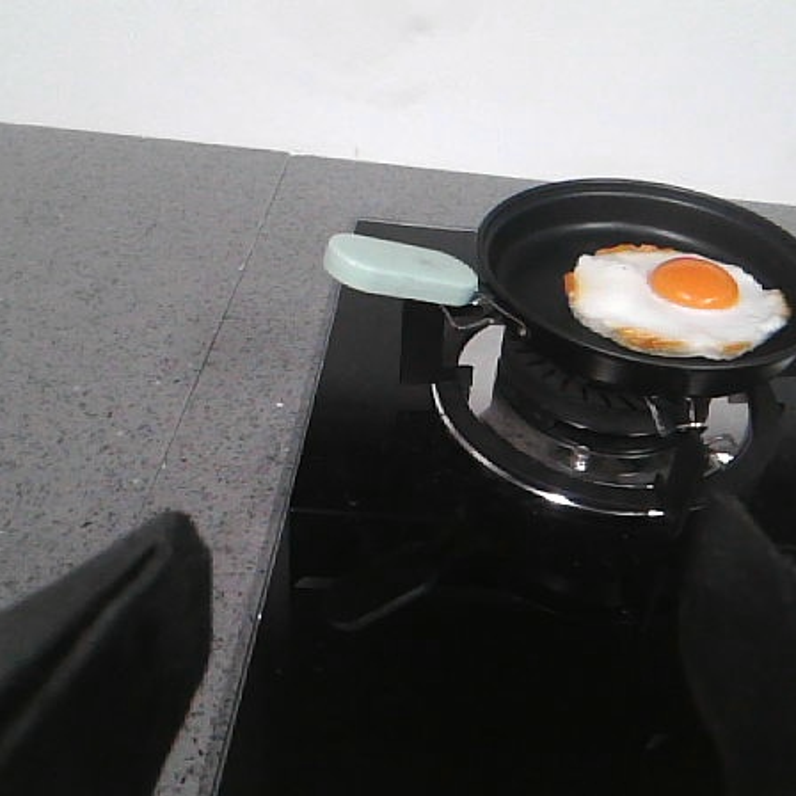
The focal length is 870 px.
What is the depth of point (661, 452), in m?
0.408
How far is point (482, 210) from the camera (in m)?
0.625
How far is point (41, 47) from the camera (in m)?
0.616
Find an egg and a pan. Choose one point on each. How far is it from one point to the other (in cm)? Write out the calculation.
Egg: pixel (656, 301), depth ≈ 40.4 cm
Pan: pixel (533, 235), depth ≈ 44.5 cm
Difference across the image ≈ 6.6 cm
Depth difference = 44.5 - 40.4 = 4.1 cm
Distance = sqrt(difference across the image^2 + depth difference^2) = sqrt(6.6^2 + 4.1^2) = 7.8 cm
